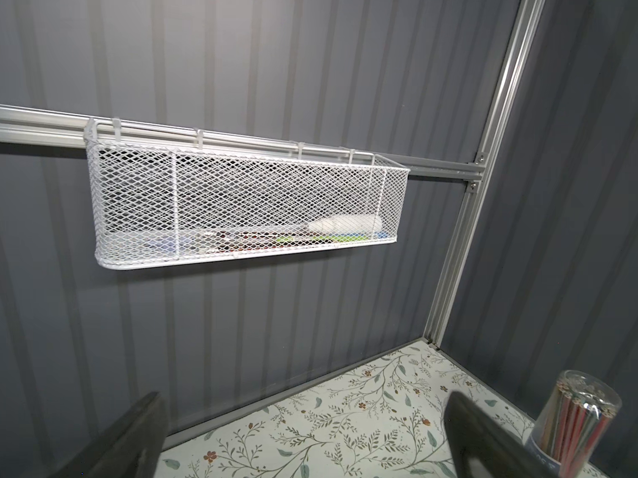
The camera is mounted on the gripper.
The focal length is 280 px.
> How far from the camera would you say point [373, 91] is?
About 492 mm.
> Assess if point [316, 40] is at a larger distance from the camera than point [119, 151]. Reply YES or NO.
YES.
> Tell me the distance from the viewpoint to point [328, 71].
About 435 mm.
> How far away does point [621, 231] sit from the point where this was shot?
About 544 mm.
